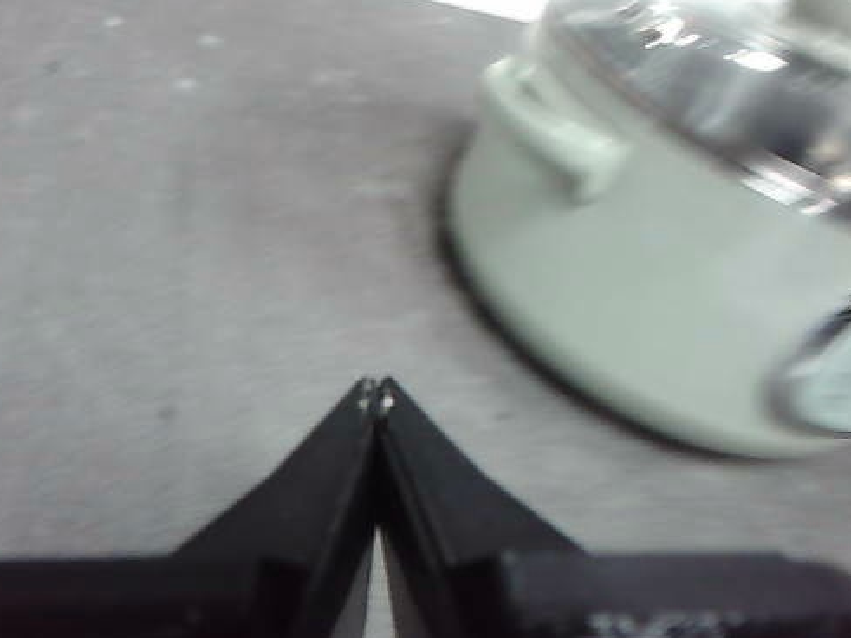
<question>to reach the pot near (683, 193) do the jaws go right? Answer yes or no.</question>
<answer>Yes.</answer>
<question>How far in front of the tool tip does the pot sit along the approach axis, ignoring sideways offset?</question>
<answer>17 centimeters.</answer>
